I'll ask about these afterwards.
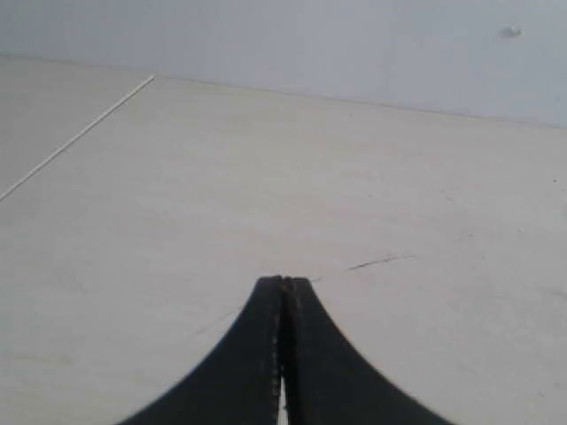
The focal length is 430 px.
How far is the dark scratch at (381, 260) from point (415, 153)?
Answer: roughly 20.4 cm
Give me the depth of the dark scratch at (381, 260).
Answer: roughly 37.8 cm
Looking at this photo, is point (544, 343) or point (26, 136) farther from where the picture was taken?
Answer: point (26, 136)
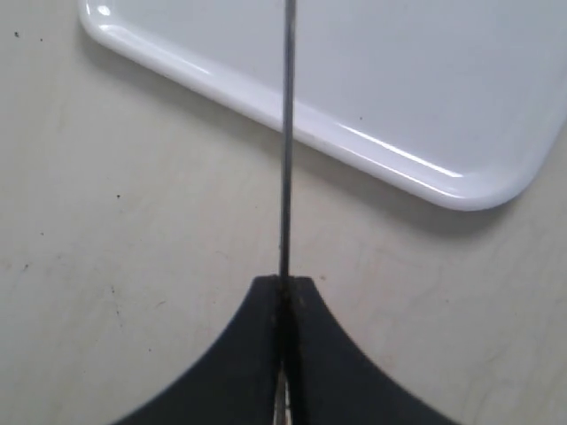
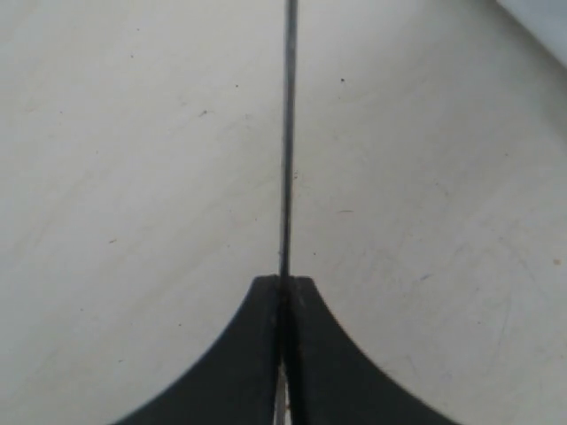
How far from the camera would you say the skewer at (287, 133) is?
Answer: roughly 21.6 cm
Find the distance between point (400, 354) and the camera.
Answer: roughly 19.3 cm
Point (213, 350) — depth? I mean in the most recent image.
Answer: roughly 8.0 cm
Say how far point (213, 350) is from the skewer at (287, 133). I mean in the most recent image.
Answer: roughly 14.8 cm
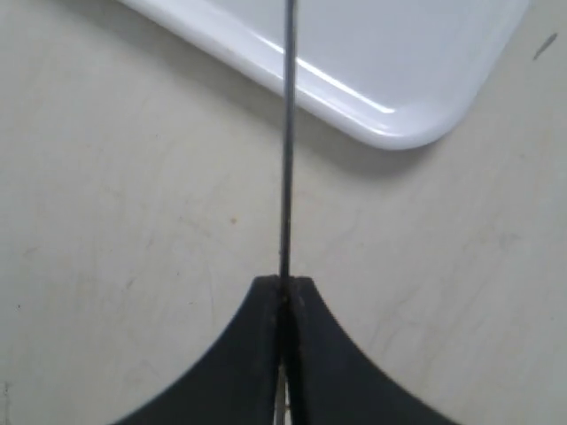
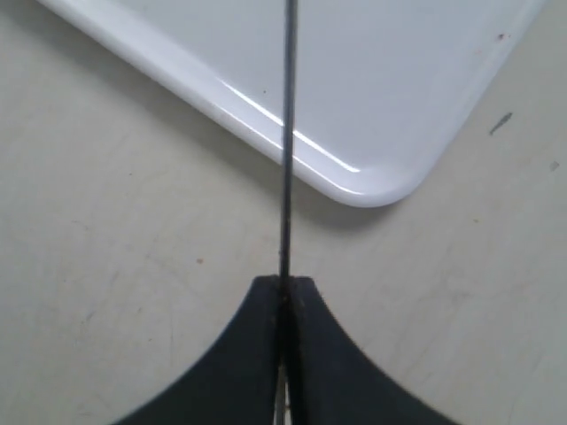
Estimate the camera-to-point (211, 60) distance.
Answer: roughly 19.3 cm
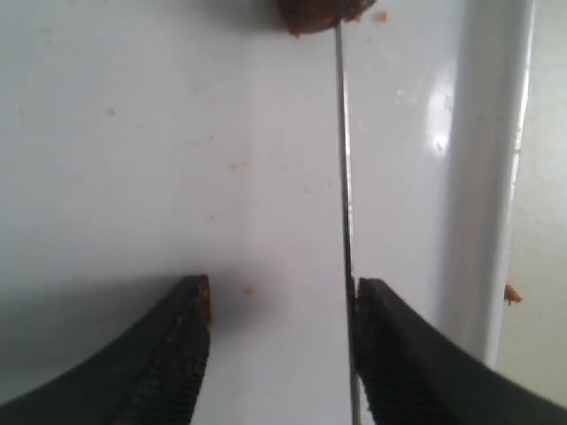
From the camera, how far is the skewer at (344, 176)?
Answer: roughly 13.1 cm
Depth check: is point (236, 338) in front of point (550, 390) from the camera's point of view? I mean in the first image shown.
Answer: yes
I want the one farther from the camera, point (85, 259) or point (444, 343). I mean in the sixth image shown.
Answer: point (85, 259)
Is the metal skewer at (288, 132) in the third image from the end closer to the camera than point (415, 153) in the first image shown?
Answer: yes
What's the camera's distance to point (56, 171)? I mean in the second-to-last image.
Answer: roughly 19.3 cm
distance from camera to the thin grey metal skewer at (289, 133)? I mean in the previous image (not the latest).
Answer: roughly 19.5 cm
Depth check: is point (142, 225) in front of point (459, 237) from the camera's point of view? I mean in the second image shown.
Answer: no
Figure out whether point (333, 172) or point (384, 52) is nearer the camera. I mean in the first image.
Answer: point (333, 172)
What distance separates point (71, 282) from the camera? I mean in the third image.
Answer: roughly 23.0 cm
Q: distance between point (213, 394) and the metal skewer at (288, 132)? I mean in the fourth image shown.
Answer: roughly 13.6 cm
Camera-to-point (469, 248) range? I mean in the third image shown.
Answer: roughly 19.3 cm
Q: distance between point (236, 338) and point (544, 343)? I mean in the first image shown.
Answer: roughly 31.4 cm
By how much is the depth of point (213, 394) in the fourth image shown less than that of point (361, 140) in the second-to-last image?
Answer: 13.1 cm
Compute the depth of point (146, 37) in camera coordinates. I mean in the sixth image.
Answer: roughly 10.5 cm
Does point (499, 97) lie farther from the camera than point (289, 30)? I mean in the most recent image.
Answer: yes
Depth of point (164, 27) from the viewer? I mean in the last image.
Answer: roughly 10.6 cm
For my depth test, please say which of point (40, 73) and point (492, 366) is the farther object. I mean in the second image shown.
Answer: point (40, 73)
